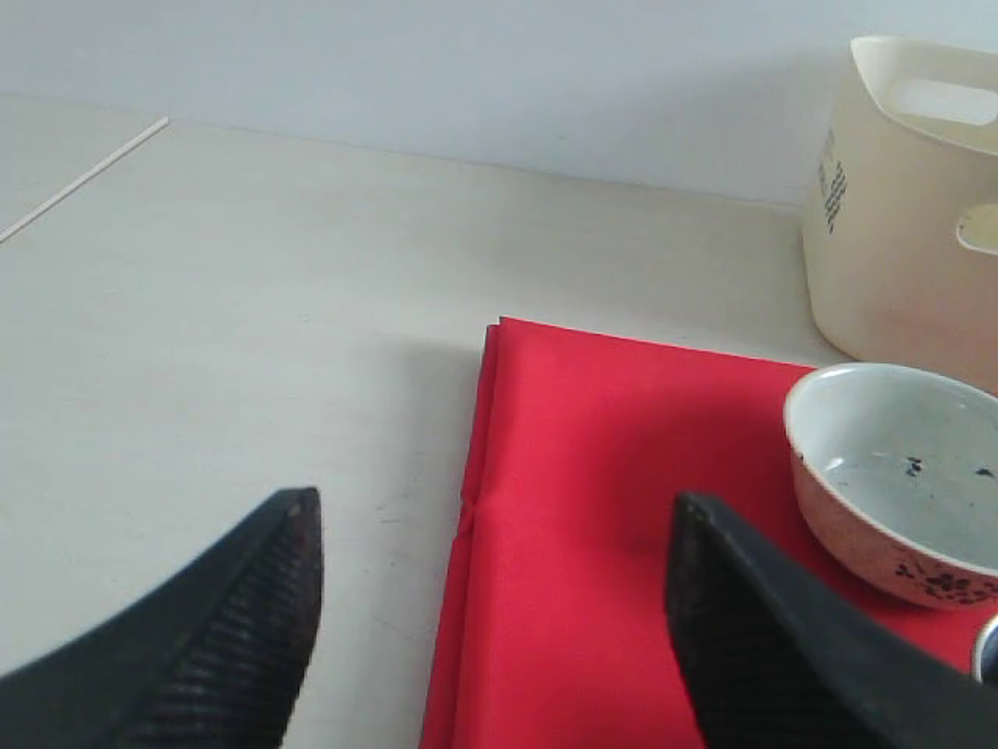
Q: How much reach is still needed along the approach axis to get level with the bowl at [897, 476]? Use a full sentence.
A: The approach-axis offset between the TCP and the bowl at [897, 476] is 218 mm.
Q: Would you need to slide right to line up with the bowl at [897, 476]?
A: Yes
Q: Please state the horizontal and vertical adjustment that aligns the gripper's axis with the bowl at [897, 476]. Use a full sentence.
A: In the tool frame, pointing the fingers straight at the bowl at [897, 476] calls for a shift of 187 mm right and 116 mm down.
